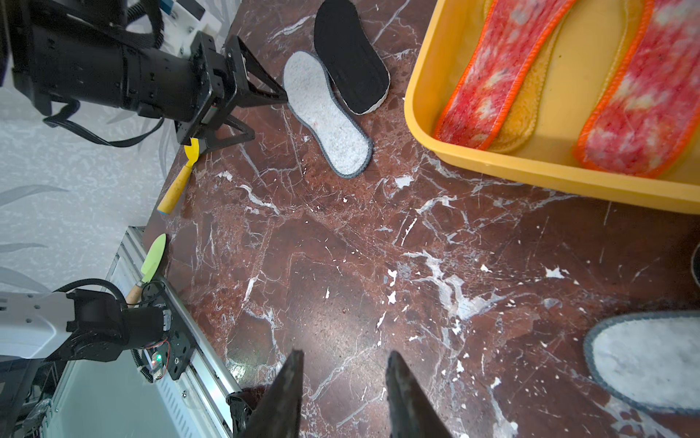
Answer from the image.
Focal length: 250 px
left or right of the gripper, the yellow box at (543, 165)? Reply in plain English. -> Horizontally, the yellow box at (543, 165) is offset from the gripper to the right.
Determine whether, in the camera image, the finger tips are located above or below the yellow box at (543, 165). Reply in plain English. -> The finger tips appear below the yellow box at (543, 165) in the camera image.
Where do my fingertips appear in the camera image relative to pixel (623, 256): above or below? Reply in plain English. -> The fingertips appear below pixel (623, 256) in the camera image.
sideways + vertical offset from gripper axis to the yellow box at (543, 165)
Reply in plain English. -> In the gripper frame, pointing the fingers straight at the yellow box at (543, 165) calls for a shift of 5.2 inches to the right and 1.8 inches up.
